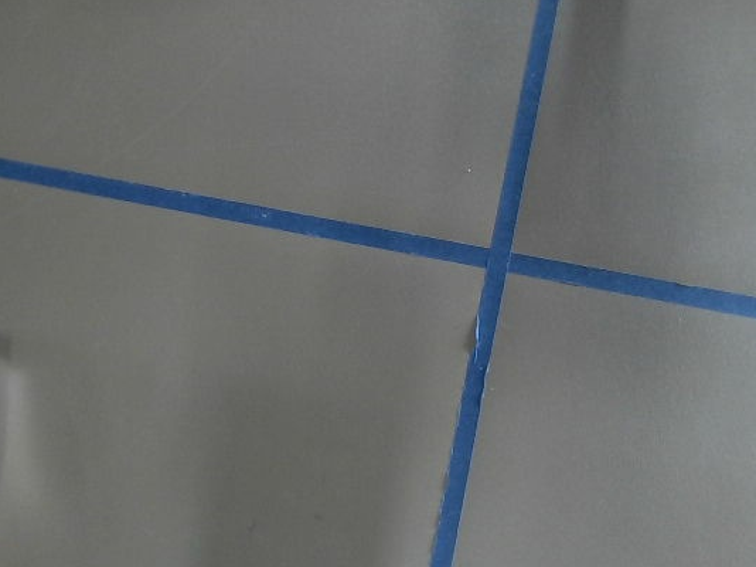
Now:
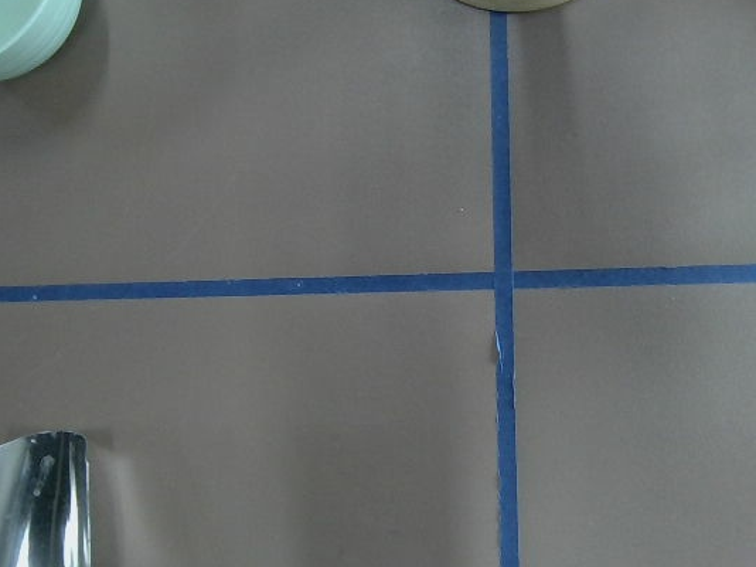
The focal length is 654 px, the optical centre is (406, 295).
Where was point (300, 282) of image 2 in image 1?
[267, 213]
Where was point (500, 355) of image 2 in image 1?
[477, 343]
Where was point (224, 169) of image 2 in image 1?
[204, 63]
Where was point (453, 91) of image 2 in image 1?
[488, 34]
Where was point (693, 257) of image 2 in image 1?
[711, 279]
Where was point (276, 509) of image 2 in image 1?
[187, 465]
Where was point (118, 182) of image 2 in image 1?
[75, 50]
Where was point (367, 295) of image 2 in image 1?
[341, 244]
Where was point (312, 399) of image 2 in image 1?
[253, 348]
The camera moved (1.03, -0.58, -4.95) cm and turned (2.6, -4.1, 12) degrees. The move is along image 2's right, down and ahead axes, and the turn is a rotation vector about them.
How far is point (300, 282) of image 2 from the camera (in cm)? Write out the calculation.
Same point in image 1: (267, 213)
Lens distortion: small
Without the rotation = (267, 213) rotated by (-2.6, 4.1, -12) degrees = (305, 269)
Shift in y = 269 - 282 = -13 px
Pixels from centre = 269 - 295 = -26 px
Depth = (focal length * move down - pixels from centre * move ahead) / shift = (654 * (-0.58) - (-26) * (-4.95)) / (-13) = (-379.32 - 128.7) / (-13) = -508.02 / (-13) = 39.1 cm
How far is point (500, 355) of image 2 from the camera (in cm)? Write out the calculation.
Same point in image 1: (477, 343)
Lens distortion: small
Without the rotation = (477, 343) rotated by (-2.6, 4.1, -12) degrees = (537, 352)
Shift in x = 537 - 500 = 37 px
Pixels from centre = 537 - 406 = 131 px
Depth = (focal length * move right - pixels from centre * move ahead) / shift = (654 * 1.03 - 131 * (-4.95)) / 37 = (673.62 - (-648.45)) / 37 = 1322.07 / 37 = 35.7 cm
